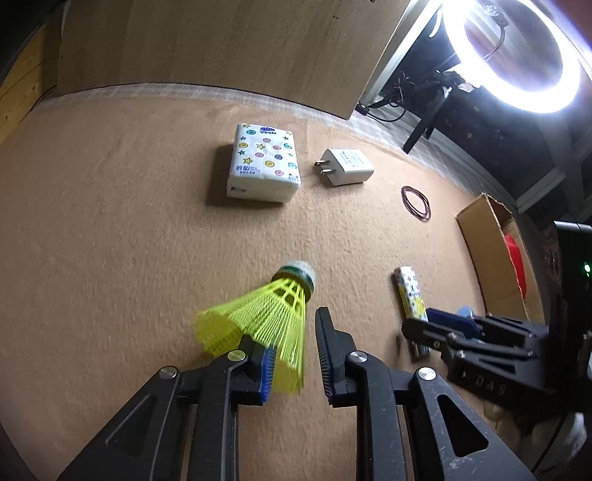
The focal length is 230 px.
<question>Is it the lighter at column 409, row 292 or the yellow shuttlecock at column 274, row 315 that's farther from the camera?</question>
<answer>the lighter</answer>
<question>Work out how far the spot at column 445, row 318 is from the camera's viewpoint. In inches, please. Round it.</question>
<answer>6 inches</answer>
<question>Need depth of the spot at column 191, row 139 from the camera. In inches, please. Round it.</question>
<answer>7 inches</answer>
<question>What depth does the camera see the spot at column 276, row 276 at? In inches, please. Round it.</question>
<answer>5 inches</answer>
<question>How far back from the lens is the spot at column 304, row 135? In inches, please. Round it.</question>
<answer>10 inches</answer>
<question>How distant is the yellow shuttlecock at column 274, row 315 from the spot at column 383, row 349? In inches, please. Round it.</question>
<answer>4 inches</answer>
